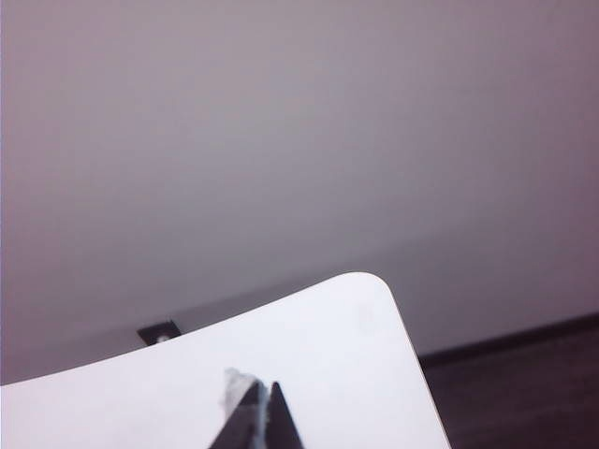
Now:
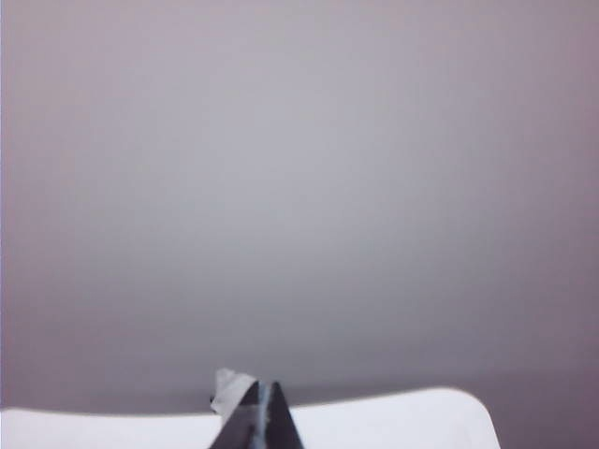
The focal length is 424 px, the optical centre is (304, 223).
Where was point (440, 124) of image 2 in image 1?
out of view
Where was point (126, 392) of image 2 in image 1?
[46, 346]
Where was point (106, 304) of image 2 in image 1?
out of view
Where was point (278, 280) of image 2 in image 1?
[173, 200]
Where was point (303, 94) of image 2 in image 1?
out of view
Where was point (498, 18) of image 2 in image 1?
out of view
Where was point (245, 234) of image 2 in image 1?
[121, 157]
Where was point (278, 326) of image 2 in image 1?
[187, 247]
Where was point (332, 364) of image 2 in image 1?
[251, 269]
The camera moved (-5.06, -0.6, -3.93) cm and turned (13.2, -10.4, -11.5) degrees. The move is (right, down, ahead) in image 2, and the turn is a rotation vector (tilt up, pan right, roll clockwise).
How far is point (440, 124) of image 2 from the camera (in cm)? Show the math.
In image 1: out of view, so can't triangulate
Estimated depth ≈ 70.3 cm
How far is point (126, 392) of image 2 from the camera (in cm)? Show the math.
In image 1: (46, 346)
Lens distortion: small
Corrected for the turn = (46, 346) rotated by (-13.2, 10.4, 11.5) degrees = (98, 395)
Shift in x = 98 - 126 = -28 px
Pixels from centre = 98 - 304 = -206 px
Depth = (focal length · move right - pixels from centre · move ahead) / shift = (424 · (-5.06) - (-206) · (-3.93)) / (-28) = (-2145.44 - 809.58) / (-28) = -2955.02 / (-28) = 105.5 cm
